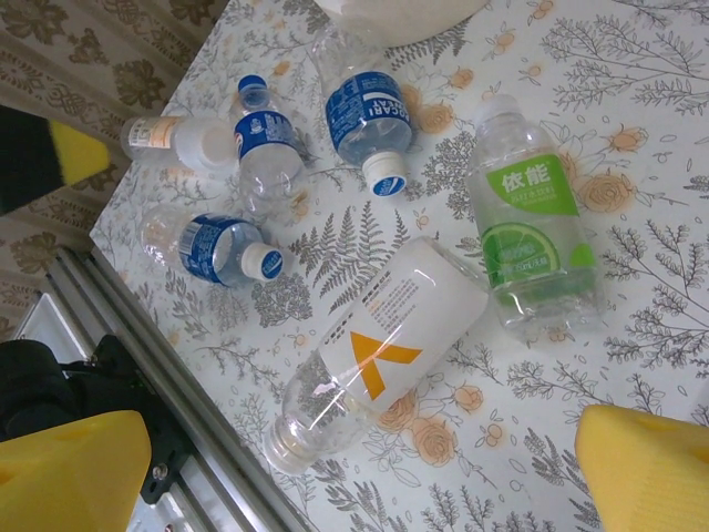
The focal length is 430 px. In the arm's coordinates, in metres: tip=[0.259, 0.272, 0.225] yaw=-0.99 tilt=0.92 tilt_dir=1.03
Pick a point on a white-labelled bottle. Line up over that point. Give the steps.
White-labelled bottle: at (422, 302)
Spot straight below the gripper: (531, 426)
Error right in the image ≈ -0.040 m
Error up in the image ≈ 0.070 m
Image right, in the arm's axes = (cos(yaw), sin(yaw)) = (cos(-0.99), sin(-0.99)) = (0.549, -0.836)
Image up, in the arm's axes = (-sin(yaw), cos(yaw)) = (0.836, 0.549)
Move = error right · image right + error up · image up = -0.040 · (0.549, -0.836) + 0.070 · (0.836, 0.549) = (0.037, 0.072) m
New position = tip + move = (0.259, 0.272) + (0.037, 0.072) = (0.296, 0.344) m
Length of the move = √(0.037² + 0.072²) = 0.081 m
Already lined up (within 0.02 m)? 0.081 ≥ 0.02, so no
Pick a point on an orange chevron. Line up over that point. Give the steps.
Orange chevron: at (368, 349)
Spot straight below the gripper: (531, 426)
Error right in the image ≈ -0.077 m
Error up in the image ≈ 0.046 m
Image right, in the arm's axes = (cos(yaw), sin(yaw)) = (cos(-0.99), sin(-0.99)) = (0.549, -0.836)
Image up, in the arm's axes = (-sin(yaw), cos(yaw)) = (0.836, 0.549)
Move = error right · image right + error up · image up = -0.077 · (0.549, -0.836) + 0.046 · (0.836, 0.549) = (-0.004, 0.090) m
New position = tip + move = (0.259, 0.272) + (-0.004, 0.090) = (0.255, 0.362) m
Length of the move = √((-0.004)² + 0.090²) = 0.090 m
Already lined up (within 0.02 m)? 0.090 ≥ 0.02, so no
